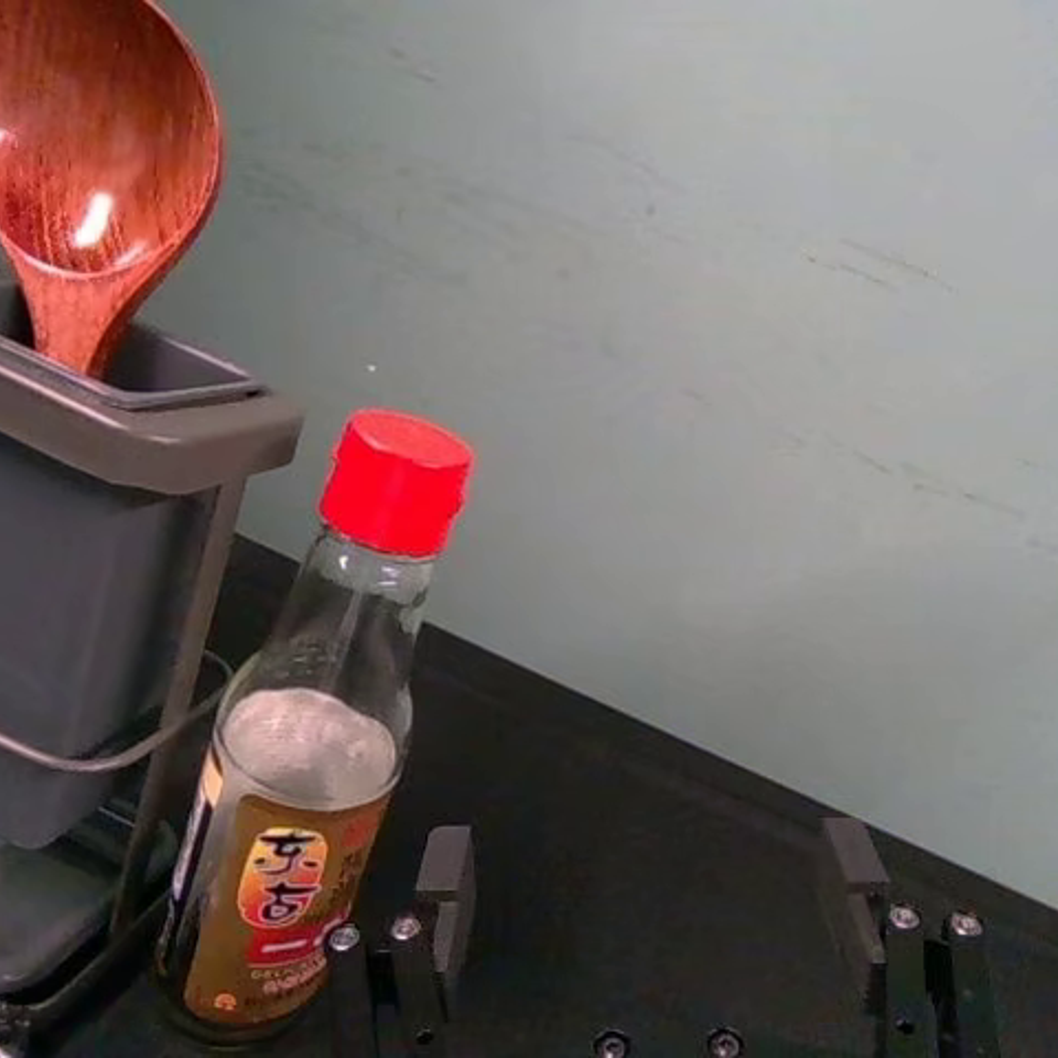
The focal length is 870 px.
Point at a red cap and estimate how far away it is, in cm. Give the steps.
Position in the image: (395, 490)
Edges: (333, 464), (462, 503)
Size in pixels = √((462 - 333)² + (503 - 464)²) = 135 px
Real size ≈ 3.0 cm
Depth = focal length × real size / size in pixels = 870 × 3.0 / 135 = 19.3 cm
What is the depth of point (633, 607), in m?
0.787
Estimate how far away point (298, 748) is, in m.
0.203
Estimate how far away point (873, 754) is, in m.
0.786
